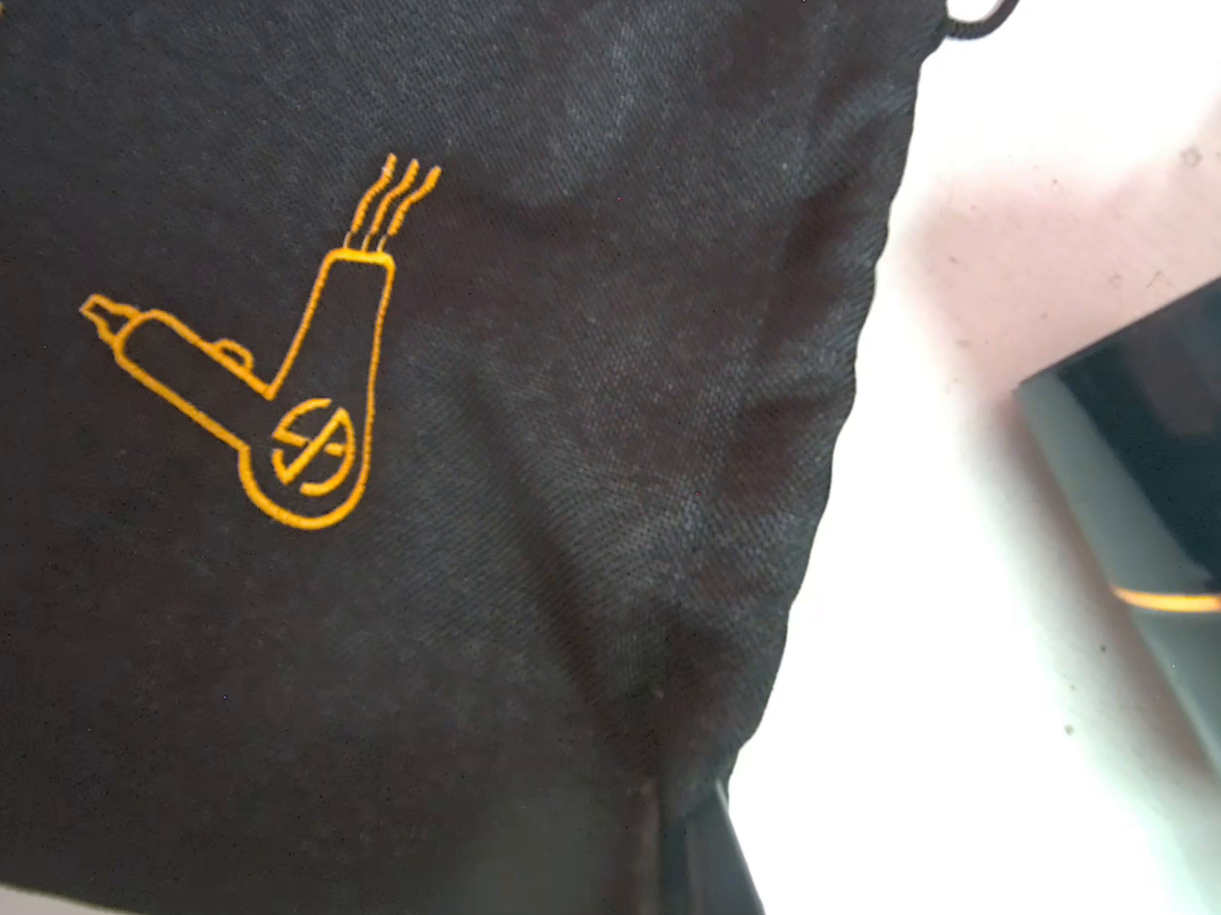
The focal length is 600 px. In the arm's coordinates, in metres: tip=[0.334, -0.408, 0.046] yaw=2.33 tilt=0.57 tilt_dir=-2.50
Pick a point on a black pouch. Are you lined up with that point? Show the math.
Black pouch: pixel (341, 306)
Where the gripper would land: (664, 742)
Error right in the image ≈ -0.064 m
Error up in the image ≈ 0.083 m
Image right, in the arm's axes = (cos(yaw), sin(yaw)) = (cos(2.33), sin(2.33)) = (-0.688, 0.725)
Image up, in the arm's axes = (-sin(yaw), cos(yaw)) = (-0.725, -0.688)
Move = error right × image right + error up × image up = -0.064 × (-0.688, 0.725) + 0.083 × (-0.725, -0.688) = (-0.016, -0.104) m
New position = tip + move = (0.334, -0.408) + (-0.016, -0.104) = (0.318, -0.512) m
Length of the move = √((-0.016)² + (-0.104)²) = 0.105 m
Lined up (within 0.02 m)? 0.105 ≥ 0.02, so no
